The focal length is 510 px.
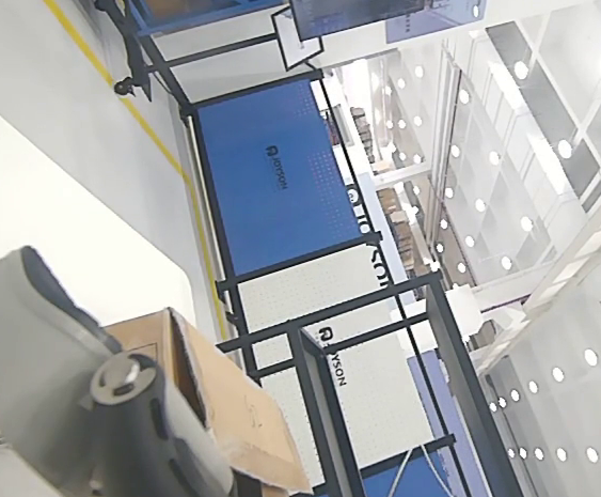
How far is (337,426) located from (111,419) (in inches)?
53.15

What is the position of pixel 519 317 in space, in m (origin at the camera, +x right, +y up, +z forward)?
(2.687, -0.879, 6.002)

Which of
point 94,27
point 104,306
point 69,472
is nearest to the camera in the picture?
point 69,472

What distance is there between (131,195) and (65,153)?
0.532 meters

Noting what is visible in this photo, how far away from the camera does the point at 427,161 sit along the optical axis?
5997mm

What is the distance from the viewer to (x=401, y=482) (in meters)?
2.947

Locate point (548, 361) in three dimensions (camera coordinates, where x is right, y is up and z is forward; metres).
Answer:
(3.243, -1.527, 6.322)

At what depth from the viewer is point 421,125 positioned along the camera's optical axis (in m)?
5.881

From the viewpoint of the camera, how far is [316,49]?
3.489 meters

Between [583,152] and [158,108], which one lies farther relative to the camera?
[583,152]

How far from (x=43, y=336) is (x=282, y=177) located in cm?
369.2

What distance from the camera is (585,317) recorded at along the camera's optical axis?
19.289 feet

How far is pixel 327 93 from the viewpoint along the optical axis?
4055 mm

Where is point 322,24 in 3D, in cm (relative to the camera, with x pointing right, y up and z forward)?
(12.2, 131.6, 299.4)

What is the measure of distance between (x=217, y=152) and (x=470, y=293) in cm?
345.1

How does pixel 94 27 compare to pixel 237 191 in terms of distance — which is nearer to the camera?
pixel 94 27

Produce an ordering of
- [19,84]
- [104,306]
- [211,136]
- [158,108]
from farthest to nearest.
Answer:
[211,136], [158,108], [19,84], [104,306]

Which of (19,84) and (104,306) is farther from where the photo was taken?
(19,84)

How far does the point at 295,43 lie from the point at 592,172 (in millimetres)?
3669

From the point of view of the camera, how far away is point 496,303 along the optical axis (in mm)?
5906

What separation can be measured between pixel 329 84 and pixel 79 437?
4.448m

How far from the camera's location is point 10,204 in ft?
1.782

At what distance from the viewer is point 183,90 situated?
156.10 inches
